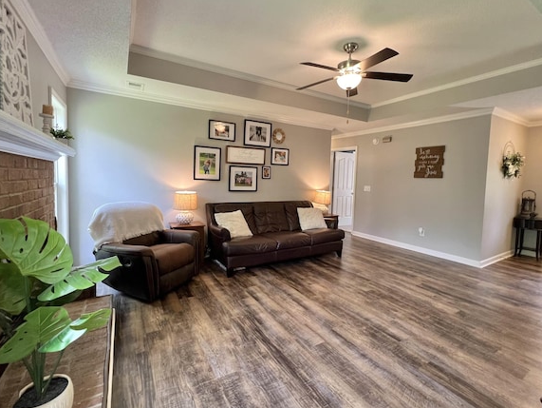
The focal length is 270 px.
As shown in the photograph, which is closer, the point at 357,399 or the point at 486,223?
the point at 357,399

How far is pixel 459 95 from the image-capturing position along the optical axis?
3.60 metres

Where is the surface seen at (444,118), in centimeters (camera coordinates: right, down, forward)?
(293, -144, 449)

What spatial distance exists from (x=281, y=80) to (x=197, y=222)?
241cm

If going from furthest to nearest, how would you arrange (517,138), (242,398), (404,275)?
(517,138)
(404,275)
(242,398)

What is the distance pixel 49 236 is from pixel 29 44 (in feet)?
6.09

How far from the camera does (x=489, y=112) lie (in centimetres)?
397

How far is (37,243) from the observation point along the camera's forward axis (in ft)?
3.49

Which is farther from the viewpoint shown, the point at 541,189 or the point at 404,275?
the point at 541,189

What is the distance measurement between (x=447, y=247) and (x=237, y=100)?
13.8 feet

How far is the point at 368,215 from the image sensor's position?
5926mm

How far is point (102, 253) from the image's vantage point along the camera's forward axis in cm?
266

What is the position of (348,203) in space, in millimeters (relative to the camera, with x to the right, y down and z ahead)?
(2126, -28, 7253)

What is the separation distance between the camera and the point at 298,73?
11.4ft

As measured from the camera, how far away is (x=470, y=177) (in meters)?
4.23

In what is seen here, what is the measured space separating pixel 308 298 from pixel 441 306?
1.39 metres

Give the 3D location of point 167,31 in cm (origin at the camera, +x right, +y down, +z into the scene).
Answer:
(-100, -166, 256)

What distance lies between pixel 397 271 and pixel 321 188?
2220 mm

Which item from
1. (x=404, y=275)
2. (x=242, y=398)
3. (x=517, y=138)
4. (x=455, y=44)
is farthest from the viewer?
(x=517, y=138)

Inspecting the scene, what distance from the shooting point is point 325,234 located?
423 centimetres

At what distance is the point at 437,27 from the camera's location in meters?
2.36

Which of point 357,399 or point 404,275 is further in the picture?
point 404,275

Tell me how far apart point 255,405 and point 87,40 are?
3.03 meters
